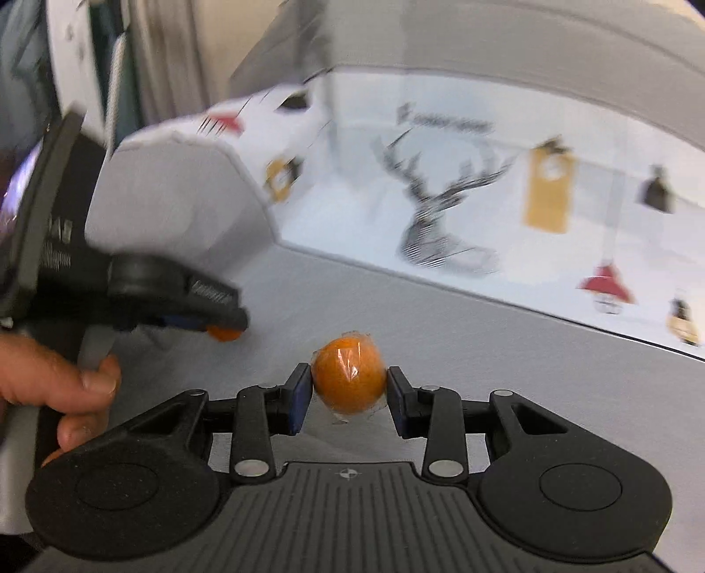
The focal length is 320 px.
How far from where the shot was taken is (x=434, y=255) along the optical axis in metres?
0.40

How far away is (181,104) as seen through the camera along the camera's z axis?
2.279 ft

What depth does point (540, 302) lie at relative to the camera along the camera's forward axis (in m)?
0.33

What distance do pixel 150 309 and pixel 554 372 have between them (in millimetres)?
325

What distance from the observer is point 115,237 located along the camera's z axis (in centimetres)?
23.3

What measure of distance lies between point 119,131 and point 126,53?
0.647ft

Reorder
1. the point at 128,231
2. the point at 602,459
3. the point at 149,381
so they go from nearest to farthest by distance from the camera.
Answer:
the point at 602,459
the point at 128,231
the point at 149,381

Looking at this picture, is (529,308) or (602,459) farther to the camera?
(529,308)

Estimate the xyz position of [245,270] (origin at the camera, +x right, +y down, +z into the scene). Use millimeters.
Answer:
(-123, -29, 383)

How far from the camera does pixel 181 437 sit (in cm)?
6.4

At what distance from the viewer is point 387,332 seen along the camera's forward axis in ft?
1.06

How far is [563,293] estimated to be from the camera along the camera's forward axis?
334 mm

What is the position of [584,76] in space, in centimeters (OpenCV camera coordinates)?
(31.7, -29.4, 28.4)

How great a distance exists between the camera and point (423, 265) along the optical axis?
0.39m

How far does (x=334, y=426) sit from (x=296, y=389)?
0.16 meters

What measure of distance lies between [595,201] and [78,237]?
19.84 inches

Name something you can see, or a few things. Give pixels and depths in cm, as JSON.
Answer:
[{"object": "plastic-wrapped orange fruit", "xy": [349, 374], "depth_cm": 13.2}]

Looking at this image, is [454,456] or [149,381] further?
[149,381]
